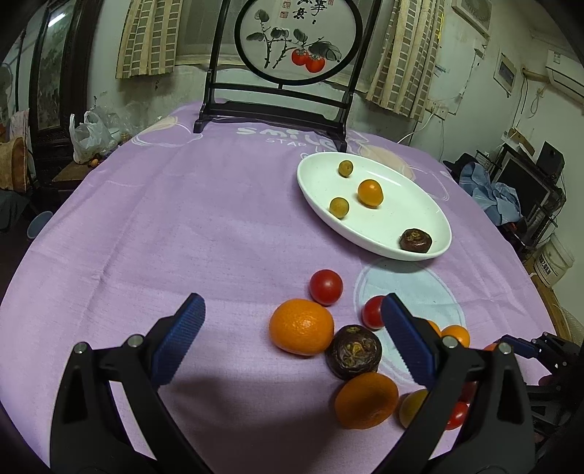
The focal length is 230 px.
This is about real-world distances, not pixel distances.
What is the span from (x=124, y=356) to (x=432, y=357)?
10.7cm

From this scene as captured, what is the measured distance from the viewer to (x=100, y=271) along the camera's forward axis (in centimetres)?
15.0

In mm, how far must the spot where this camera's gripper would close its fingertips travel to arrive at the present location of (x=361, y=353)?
75

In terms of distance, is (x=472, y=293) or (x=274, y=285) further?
(x=472, y=293)

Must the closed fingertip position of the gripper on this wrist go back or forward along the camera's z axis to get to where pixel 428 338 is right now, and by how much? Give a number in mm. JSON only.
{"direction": "back", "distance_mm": 63}

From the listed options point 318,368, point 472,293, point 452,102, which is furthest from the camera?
point 452,102

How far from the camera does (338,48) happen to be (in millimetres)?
364

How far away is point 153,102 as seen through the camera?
91.1 cm

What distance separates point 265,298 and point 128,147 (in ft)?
1.213

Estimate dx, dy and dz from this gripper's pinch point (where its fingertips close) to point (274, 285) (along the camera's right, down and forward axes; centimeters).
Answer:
(-1.6, 1.4, 6.8)

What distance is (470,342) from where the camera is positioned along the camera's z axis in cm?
17.7

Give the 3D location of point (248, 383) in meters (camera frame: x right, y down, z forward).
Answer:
(-0.031, 0.106, 0.129)

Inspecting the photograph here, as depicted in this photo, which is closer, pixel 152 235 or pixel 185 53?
pixel 152 235

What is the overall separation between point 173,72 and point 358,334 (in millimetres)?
1316

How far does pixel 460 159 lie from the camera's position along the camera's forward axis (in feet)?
3.453

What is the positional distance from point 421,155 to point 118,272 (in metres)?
0.827

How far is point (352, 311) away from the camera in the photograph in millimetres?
195

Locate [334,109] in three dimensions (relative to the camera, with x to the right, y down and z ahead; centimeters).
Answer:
(22.8, -65.5, 106.0)

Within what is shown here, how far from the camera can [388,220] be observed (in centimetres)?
31.4

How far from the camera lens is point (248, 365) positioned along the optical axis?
0.457 feet

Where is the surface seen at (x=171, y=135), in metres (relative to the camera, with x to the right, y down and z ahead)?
(-0.245, -0.195, 0.377)

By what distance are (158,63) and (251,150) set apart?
92.0 cm

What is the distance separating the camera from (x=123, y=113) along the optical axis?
35.45 inches

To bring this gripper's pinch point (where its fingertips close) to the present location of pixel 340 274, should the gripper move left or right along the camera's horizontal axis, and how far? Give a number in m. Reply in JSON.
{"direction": "right", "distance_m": 0.050}

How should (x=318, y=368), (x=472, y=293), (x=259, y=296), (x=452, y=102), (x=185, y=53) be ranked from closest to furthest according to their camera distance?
(x=318, y=368)
(x=259, y=296)
(x=472, y=293)
(x=185, y=53)
(x=452, y=102)

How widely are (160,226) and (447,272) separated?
14.67 inches

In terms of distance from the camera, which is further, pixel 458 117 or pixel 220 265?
pixel 458 117
